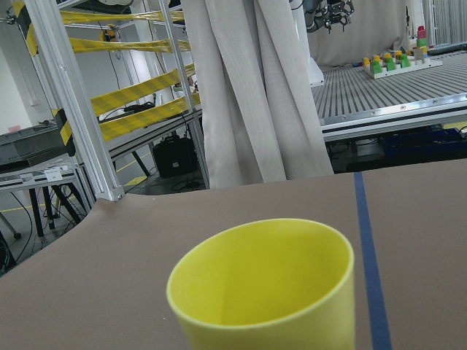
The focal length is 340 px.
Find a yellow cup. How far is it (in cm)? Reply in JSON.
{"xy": [266, 284], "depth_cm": 18.3}
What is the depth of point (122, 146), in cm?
164.1
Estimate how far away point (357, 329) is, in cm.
20.8
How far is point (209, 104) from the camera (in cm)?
102.1
